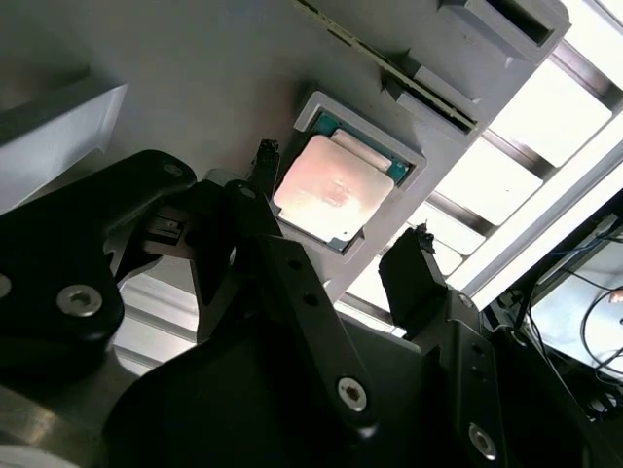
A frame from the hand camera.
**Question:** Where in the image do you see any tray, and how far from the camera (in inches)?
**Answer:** 215,79, 6 inches

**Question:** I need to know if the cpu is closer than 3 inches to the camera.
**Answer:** No

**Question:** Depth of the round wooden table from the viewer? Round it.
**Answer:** No round wooden table in this image

